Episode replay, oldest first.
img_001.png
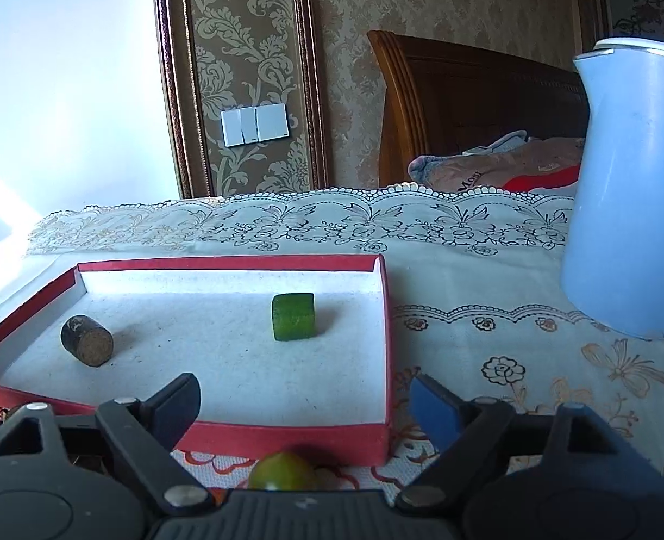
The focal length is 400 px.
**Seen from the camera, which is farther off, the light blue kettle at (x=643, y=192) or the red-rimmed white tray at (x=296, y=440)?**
light blue kettle

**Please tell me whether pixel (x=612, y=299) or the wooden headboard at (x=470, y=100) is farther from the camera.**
wooden headboard at (x=470, y=100)

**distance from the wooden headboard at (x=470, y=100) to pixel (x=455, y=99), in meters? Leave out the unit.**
0.090

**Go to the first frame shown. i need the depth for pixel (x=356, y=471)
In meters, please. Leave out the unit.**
0.188

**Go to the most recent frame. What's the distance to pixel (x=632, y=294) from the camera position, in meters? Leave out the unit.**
0.259

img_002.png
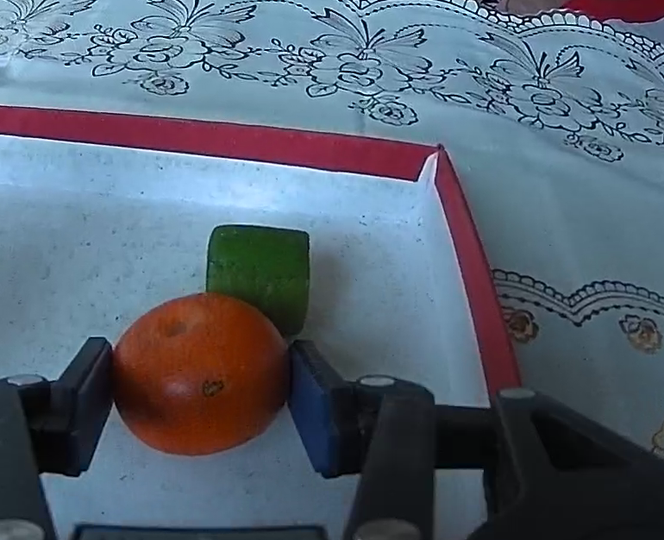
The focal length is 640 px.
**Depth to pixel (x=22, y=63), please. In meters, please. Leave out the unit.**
0.327

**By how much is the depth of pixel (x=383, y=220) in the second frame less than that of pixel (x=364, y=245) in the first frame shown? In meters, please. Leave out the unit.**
0.197

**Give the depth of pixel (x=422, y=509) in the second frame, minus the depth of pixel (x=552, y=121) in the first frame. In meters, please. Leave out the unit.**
-1.631

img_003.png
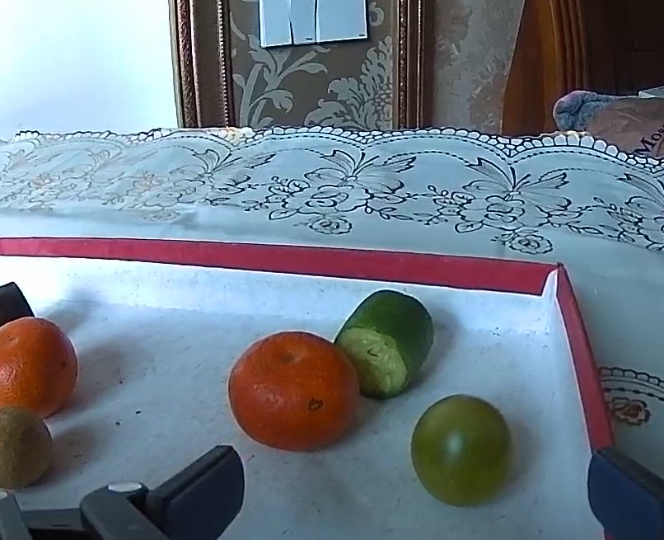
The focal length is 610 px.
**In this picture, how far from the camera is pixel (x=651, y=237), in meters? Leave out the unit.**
0.354

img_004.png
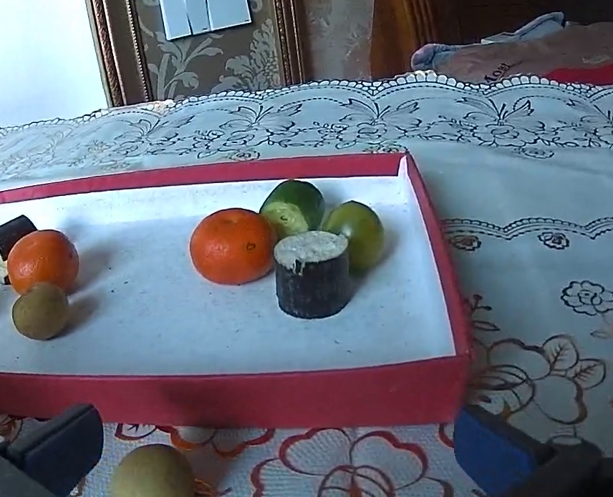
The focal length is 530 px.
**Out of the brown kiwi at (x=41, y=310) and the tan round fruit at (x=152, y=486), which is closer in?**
tan round fruit

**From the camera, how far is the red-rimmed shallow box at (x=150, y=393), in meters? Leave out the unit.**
0.179

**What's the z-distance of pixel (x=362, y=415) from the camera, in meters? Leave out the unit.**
0.183

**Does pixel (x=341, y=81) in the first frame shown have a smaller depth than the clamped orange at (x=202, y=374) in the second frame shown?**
no

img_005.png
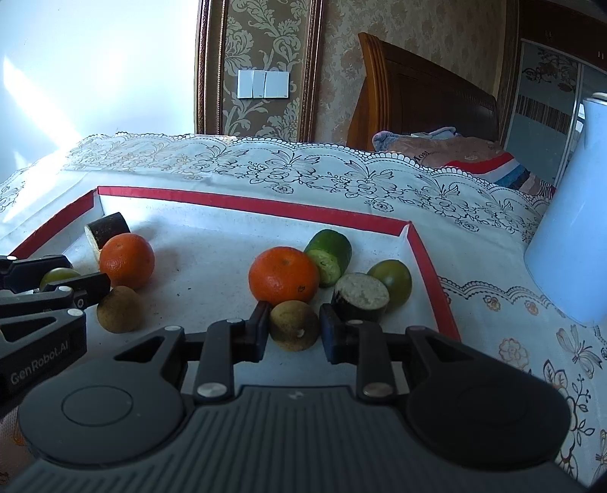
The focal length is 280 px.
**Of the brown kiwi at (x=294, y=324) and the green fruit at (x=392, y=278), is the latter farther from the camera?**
yes

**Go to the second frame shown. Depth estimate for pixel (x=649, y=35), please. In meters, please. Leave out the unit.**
1.031

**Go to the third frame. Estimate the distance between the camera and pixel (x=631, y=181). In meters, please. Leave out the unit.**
0.437

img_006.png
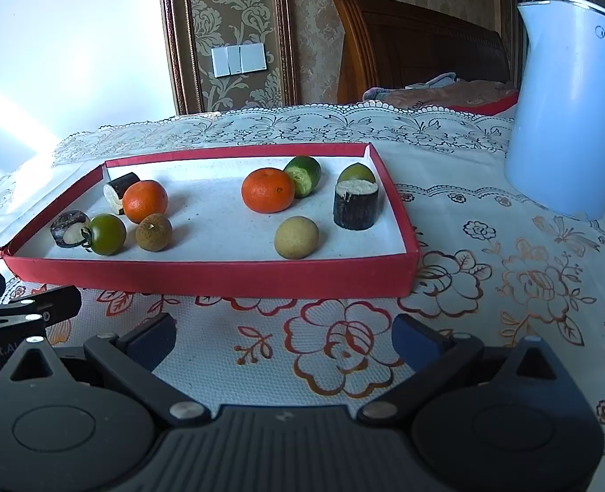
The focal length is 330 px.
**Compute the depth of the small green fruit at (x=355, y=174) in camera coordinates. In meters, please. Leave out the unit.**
0.265

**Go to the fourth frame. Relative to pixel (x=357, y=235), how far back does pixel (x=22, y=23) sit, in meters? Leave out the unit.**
0.501

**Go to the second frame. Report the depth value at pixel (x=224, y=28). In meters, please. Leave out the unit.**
0.390

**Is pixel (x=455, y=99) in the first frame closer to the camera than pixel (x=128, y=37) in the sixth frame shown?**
no

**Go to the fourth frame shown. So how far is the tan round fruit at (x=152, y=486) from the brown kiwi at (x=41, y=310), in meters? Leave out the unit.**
0.129

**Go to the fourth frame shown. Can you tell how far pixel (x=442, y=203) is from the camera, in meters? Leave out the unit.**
0.333

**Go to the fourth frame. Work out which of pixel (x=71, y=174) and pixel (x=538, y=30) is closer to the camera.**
pixel (x=71, y=174)

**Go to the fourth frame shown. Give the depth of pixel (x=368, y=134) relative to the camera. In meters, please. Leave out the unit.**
0.458

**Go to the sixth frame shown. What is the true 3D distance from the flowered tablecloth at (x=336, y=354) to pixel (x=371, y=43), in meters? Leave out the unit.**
1.202

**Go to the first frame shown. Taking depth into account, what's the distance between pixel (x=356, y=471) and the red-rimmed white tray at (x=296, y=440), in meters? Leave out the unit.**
0.037

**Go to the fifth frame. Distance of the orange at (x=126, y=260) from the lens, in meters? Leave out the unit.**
0.165

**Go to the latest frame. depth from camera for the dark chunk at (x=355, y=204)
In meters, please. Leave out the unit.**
0.238

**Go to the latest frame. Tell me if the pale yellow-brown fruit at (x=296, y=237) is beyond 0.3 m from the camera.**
no

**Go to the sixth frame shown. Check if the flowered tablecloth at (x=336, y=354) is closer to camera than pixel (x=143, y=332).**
no

